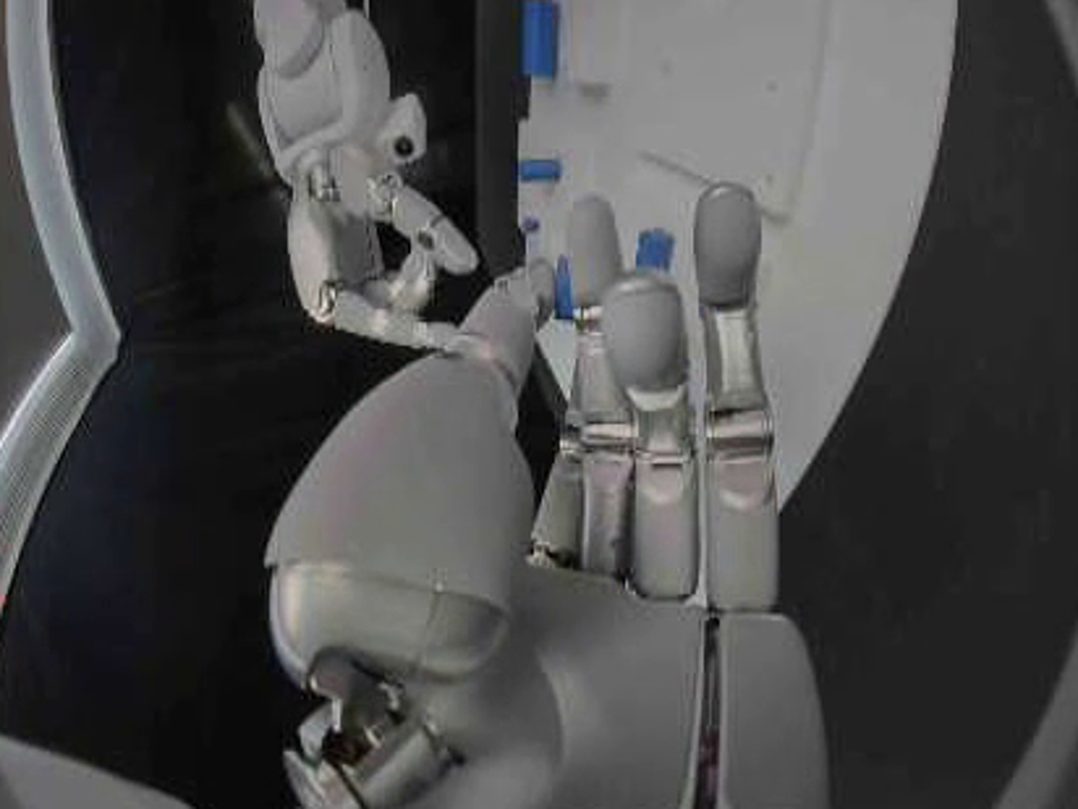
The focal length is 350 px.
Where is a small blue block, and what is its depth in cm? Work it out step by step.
Pixel: (537, 17)
Opposite edges: (537, 77), (542, 1)
Apparent span = √((542 - 537)² + (77 - 1)²) = 76 px
Real span ≈ 5.7 cm
Distance = focal length × real span / apparent span = 350 × 5.7 / 76 = 26.2 cm
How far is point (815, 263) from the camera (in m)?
0.109
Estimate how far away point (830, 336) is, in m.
0.107
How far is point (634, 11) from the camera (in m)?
0.172
